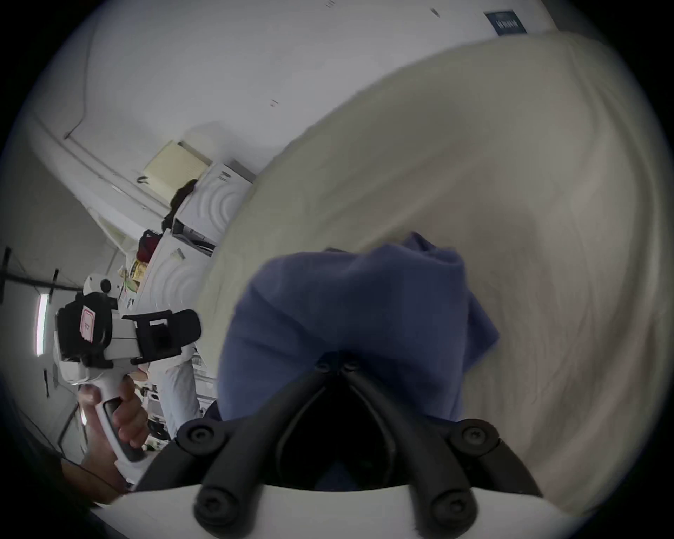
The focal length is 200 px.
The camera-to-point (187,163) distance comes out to 1152 mm.
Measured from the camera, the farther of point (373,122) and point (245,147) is point (245,147).
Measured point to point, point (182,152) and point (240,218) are 1220 mm apart.
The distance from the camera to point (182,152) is 1112 mm.
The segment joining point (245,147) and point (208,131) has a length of 351 mm.
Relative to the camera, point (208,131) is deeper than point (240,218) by 333 mm.
